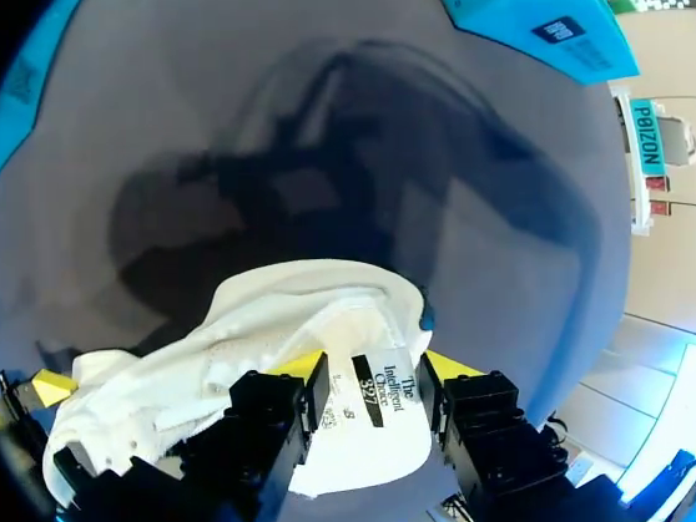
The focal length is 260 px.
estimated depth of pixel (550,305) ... 26.3 centimetres
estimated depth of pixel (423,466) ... 23.7 centimetres
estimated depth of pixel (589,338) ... 35.0 centimetres
